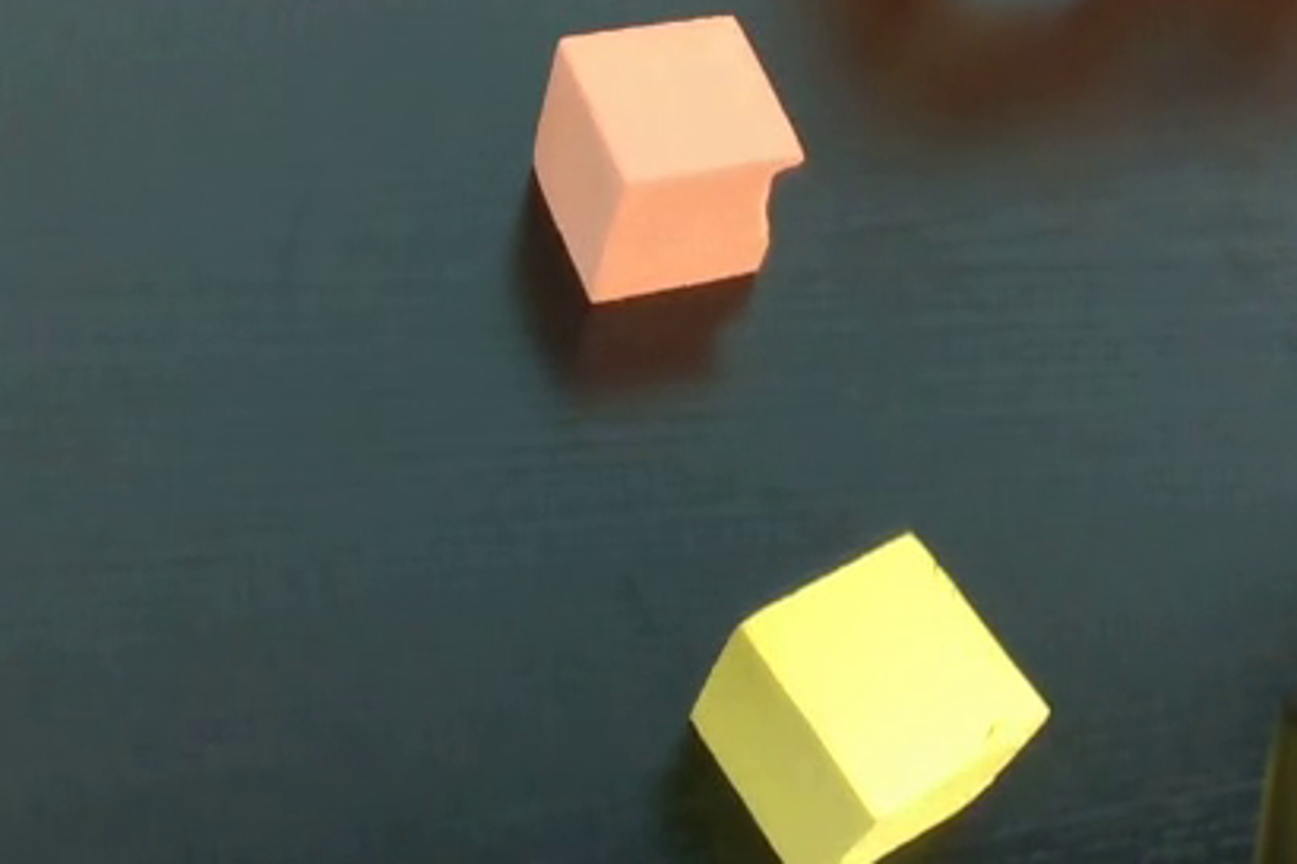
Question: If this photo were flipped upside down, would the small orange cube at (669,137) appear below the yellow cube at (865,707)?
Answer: Yes

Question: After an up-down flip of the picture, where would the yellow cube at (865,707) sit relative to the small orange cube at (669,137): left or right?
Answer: Right

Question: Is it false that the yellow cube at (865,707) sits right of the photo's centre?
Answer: No

